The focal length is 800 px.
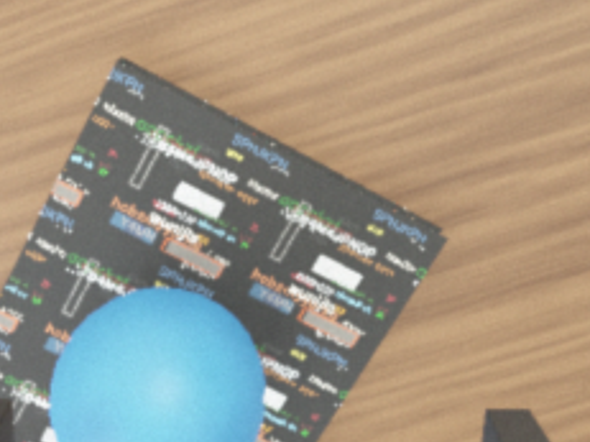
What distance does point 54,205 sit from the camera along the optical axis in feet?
0.893

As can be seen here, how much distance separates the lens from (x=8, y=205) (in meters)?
0.283

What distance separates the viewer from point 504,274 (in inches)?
11.53

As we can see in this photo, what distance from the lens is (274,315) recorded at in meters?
0.286

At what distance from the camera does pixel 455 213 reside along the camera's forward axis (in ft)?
0.935

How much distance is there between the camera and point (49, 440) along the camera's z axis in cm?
30.3

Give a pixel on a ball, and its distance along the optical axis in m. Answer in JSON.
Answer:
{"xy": [157, 399], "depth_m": 0.226}

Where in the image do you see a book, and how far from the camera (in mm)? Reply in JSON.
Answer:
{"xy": [226, 241], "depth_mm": 277}
